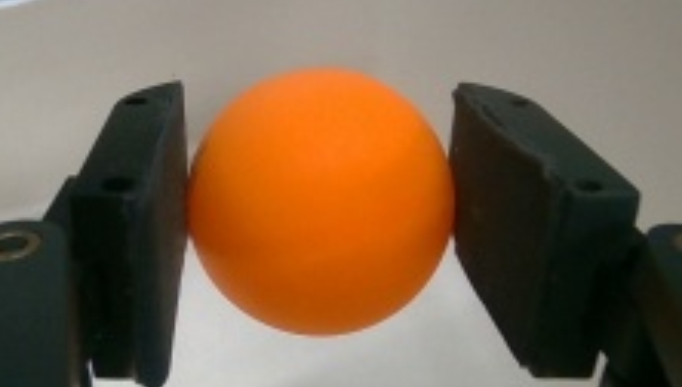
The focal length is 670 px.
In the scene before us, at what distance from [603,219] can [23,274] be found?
6.8cm

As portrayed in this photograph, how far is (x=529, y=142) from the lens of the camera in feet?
0.313

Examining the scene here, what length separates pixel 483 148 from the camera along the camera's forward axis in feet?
0.343

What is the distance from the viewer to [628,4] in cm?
14.0

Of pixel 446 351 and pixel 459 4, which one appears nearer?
pixel 459 4

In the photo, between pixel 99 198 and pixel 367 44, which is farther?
pixel 367 44

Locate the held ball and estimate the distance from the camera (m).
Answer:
(321,201), 0.100 m

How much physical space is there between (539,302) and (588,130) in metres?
0.085

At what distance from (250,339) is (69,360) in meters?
0.167

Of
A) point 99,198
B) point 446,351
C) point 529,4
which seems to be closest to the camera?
point 99,198

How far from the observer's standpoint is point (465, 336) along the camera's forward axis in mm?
229

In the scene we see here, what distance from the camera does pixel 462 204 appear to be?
0.370 feet

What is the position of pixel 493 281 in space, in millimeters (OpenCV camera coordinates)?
(22, 13, 102)

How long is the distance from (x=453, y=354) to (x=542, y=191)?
150 mm

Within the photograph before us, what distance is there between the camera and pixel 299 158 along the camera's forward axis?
10.2 cm

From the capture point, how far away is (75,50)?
0.189 meters

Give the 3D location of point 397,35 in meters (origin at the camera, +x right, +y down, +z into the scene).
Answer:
(0.018, -0.053, 0.226)

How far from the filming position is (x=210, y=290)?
0.750 feet
